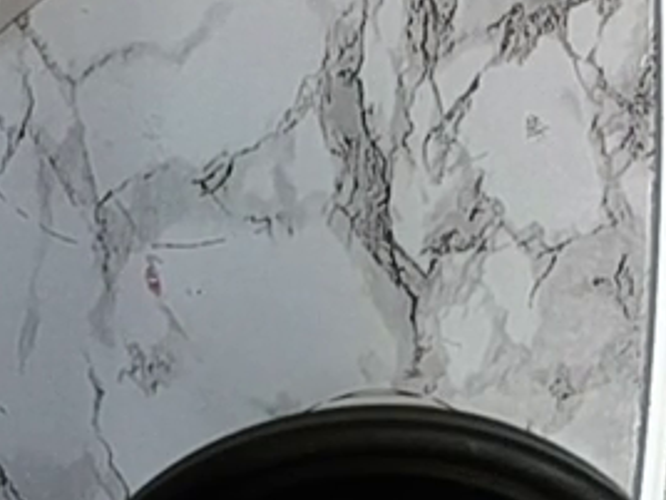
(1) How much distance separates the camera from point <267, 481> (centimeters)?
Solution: About 8.8 centimeters from the camera.
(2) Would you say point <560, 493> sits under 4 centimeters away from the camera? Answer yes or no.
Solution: no
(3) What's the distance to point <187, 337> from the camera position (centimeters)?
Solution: The camera is 24.6 centimeters from point <187, 337>.
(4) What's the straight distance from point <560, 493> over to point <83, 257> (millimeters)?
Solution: roughly 197 millimeters
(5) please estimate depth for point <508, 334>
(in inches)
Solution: That's 9.1 inches.
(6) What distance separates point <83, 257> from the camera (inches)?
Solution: Close to 9.9 inches.
